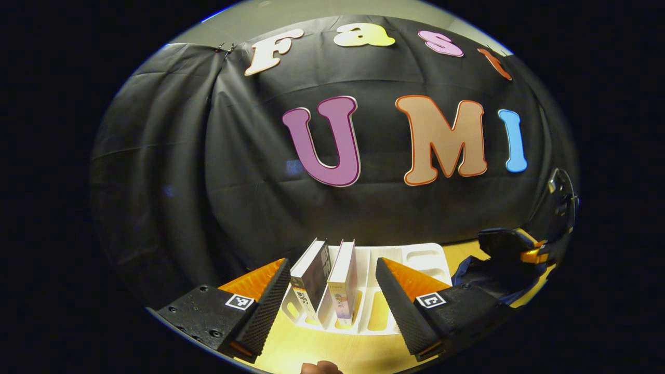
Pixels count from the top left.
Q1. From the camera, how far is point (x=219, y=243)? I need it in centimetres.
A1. 54.4 cm

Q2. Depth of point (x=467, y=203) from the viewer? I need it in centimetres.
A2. 43.1 cm

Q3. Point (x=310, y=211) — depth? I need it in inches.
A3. 24.8 in

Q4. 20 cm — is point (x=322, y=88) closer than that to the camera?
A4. no

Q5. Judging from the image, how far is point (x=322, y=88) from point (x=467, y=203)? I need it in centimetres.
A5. 67.0 cm

